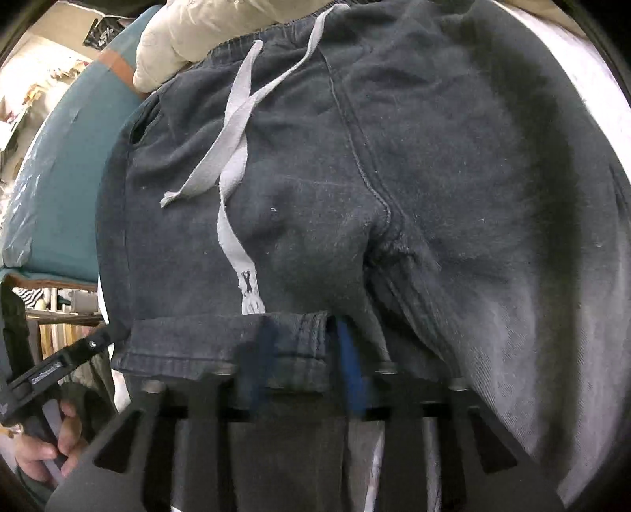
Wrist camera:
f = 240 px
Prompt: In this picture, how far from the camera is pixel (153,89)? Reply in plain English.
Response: Close to 303 millimetres.

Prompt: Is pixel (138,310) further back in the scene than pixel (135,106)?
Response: no

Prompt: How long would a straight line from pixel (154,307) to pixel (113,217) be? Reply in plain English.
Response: Approximately 121 millimetres.

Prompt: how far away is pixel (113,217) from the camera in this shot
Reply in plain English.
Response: 192 millimetres, roughly.

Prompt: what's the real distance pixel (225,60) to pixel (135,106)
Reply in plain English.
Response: Roughly 279 millimetres in a straight line.

